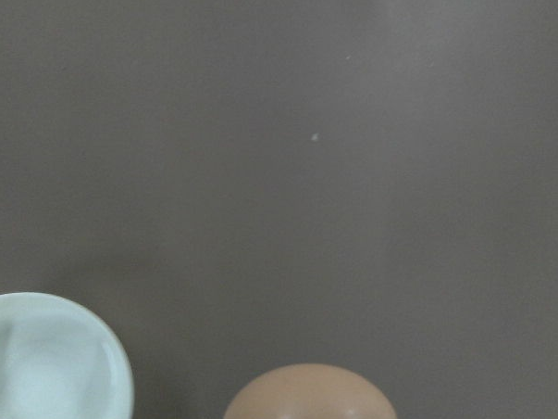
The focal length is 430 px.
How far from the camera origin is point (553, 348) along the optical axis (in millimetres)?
345

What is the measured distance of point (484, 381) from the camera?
1.077 ft

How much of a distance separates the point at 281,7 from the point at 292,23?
15 mm

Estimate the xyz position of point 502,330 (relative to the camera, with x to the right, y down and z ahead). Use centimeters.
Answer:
(17.5, 9.5, 33.7)

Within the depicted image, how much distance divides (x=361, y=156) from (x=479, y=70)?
5.33 inches

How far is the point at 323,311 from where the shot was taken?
1.015 feet

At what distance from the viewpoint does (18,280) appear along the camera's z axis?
0.888 ft

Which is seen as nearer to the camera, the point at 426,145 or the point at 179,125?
the point at 179,125

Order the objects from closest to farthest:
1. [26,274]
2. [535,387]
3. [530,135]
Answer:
[26,274] < [535,387] < [530,135]

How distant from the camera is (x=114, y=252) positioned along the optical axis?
0.28m

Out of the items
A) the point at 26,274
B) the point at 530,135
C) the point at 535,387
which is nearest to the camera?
the point at 26,274

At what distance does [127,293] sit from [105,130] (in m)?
0.11

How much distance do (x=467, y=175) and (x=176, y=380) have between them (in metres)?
0.27

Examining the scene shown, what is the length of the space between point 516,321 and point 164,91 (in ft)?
1.06

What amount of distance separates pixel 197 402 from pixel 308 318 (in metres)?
0.09

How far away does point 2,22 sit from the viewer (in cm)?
29.0

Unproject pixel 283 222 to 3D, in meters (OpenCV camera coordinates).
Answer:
(0.003, 0.010, 0.312)

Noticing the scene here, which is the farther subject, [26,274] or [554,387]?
[554,387]

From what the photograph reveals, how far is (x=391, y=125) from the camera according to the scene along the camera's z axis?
0.34 meters

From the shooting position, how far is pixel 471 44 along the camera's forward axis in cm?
36.6

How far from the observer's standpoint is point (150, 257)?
0.29 meters

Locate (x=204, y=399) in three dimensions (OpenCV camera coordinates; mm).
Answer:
(-49, 126, 285)
